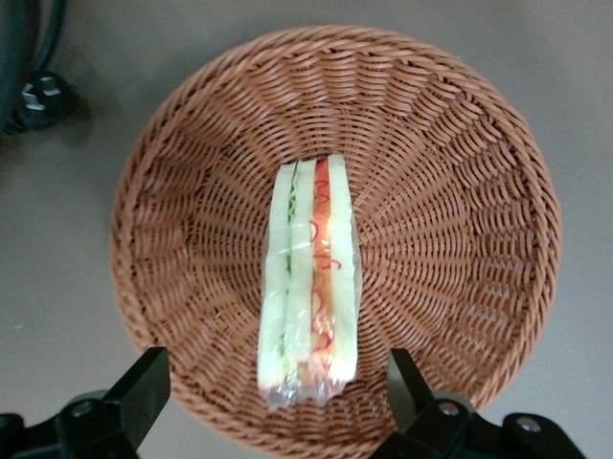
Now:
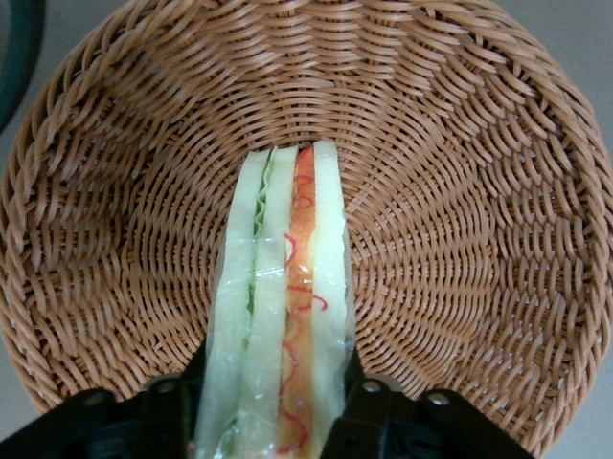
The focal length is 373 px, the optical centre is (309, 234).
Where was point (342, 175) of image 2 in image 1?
[349, 178]
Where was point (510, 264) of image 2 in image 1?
[483, 239]
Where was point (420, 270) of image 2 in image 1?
[412, 246]
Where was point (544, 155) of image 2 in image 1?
[497, 155]
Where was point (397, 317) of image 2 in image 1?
[397, 284]
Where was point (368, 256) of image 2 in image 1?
[373, 238]
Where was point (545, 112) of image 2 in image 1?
[492, 124]
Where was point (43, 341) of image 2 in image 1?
[143, 308]
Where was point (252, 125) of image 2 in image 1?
[281, 145]
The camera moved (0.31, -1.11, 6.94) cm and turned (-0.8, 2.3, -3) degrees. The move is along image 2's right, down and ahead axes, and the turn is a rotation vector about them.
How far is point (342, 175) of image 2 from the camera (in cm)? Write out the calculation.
Match in image 1: (349, 178)
Lens distortion: small
Without the rotation = (349, 178) rotated by (0.8, -2.3, 3) degrees = (337, 175)
Shift in x = 337 - 342 = -5 px, too small to triangulate
Depth ≈ 20.4 cm
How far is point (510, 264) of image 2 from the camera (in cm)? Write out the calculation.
Match in image 1: (483, 239)
Lens distortion: small
Without the rotation = (483, 239) rotated by (0.8, -2.3, 3) degrees = (465, 242)
Shift in x = 465 - 510 = -45 px
Pixels from centre = 465 - 309 = 156 px
Depth = (focal length * move right - pixels from centre * move ahead) / shift = (373 * 0.31 - 156 * 6.94) / (-45) = (115.63 - 1082.64) / (-45) = -967.01 / (-45) = 21.5 cm
